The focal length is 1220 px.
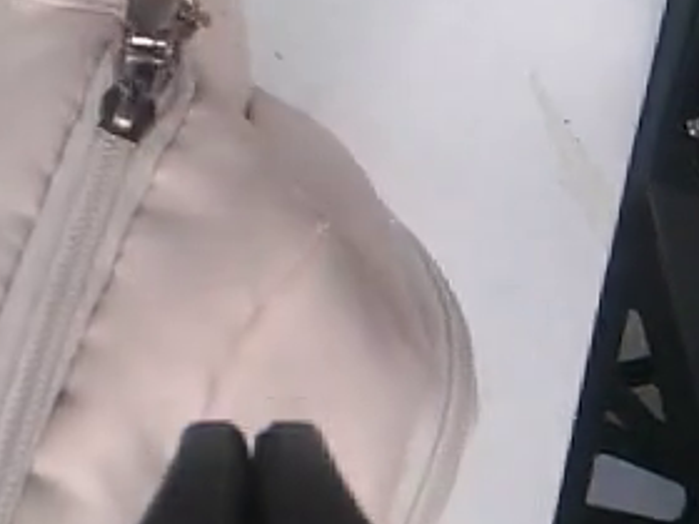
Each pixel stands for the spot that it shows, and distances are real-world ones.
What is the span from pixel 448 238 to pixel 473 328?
33 mm

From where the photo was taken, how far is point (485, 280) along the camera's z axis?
1.466ft

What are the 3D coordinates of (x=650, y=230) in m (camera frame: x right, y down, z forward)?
(0.116, -0.013, 0.495)

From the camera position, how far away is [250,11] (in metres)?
0.429

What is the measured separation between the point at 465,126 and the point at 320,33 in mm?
64

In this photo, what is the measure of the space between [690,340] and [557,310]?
8.0 centimetres

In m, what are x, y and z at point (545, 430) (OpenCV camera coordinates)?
(0.067, 0.058, 0.442)

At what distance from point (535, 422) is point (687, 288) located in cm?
10.2

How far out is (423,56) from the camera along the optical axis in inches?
17.96

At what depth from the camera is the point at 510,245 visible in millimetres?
454

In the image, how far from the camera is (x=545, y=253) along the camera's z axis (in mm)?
461

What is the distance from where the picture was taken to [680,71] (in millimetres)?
496

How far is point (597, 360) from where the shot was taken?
0.514 m

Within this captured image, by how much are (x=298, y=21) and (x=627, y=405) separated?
0.250 m

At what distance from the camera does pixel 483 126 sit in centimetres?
46.1

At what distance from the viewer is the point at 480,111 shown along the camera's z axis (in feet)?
1.516

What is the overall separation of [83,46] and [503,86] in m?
0.207

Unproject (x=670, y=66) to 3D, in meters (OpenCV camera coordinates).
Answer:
(0.126, -0.078, 0.497)
